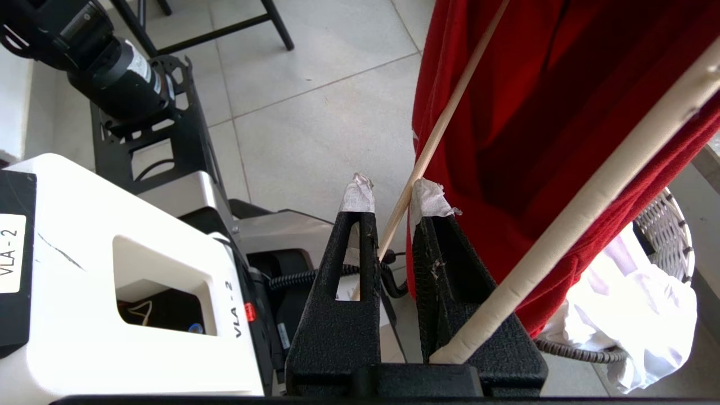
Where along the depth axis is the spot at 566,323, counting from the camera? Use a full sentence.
The depth of the spot at 566,323 is 42.5cm.
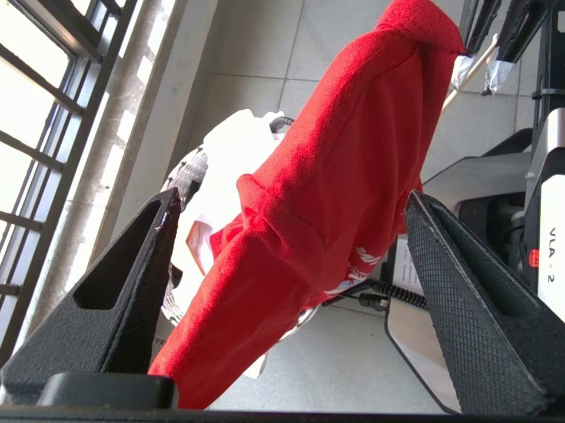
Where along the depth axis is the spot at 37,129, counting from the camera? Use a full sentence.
The depth of the spot at 37,129 is 76.9cm.
